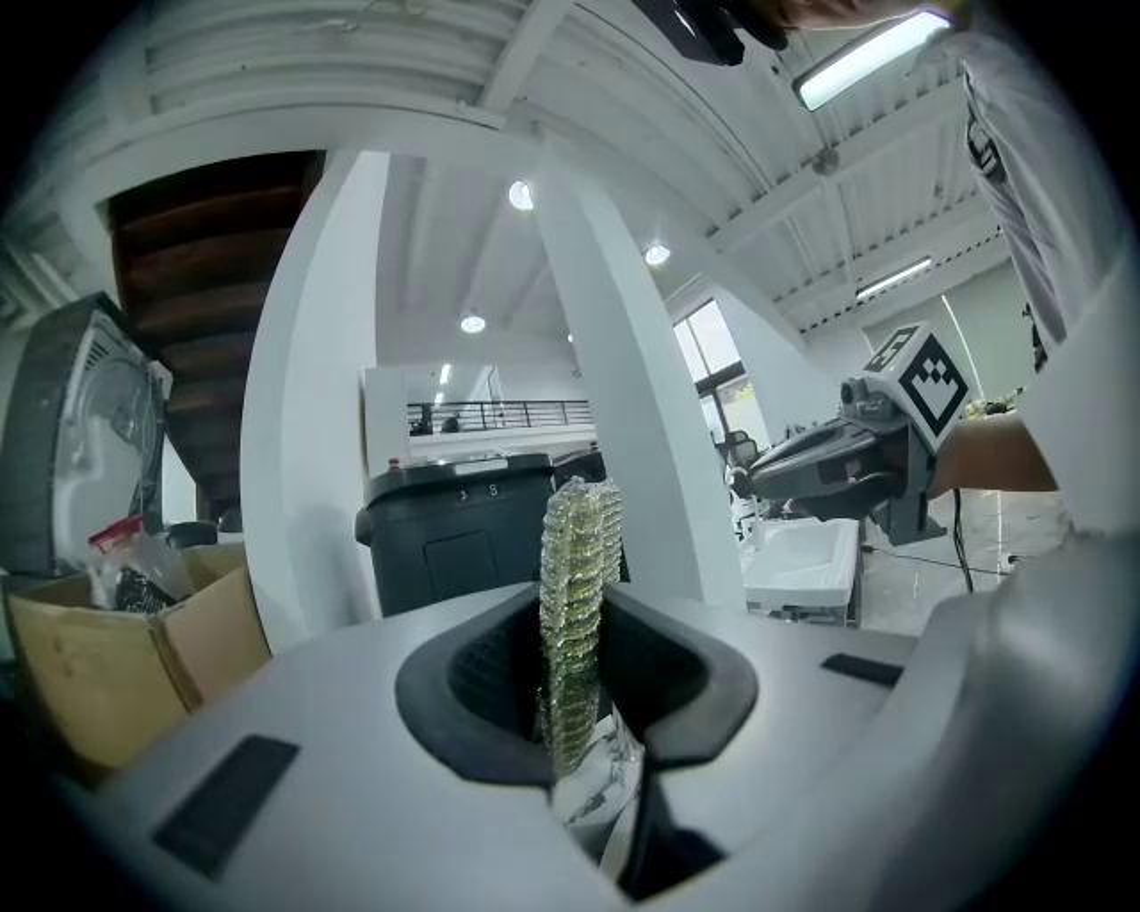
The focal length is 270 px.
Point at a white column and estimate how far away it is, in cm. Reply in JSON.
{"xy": [624, 358], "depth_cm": 69.2}
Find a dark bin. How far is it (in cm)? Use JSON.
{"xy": [465, 544], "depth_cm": 60.9}
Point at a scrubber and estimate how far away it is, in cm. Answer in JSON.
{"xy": [579, 608], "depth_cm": 8.2}
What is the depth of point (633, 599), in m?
0.08
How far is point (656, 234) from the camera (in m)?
1.50
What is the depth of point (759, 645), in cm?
5.1
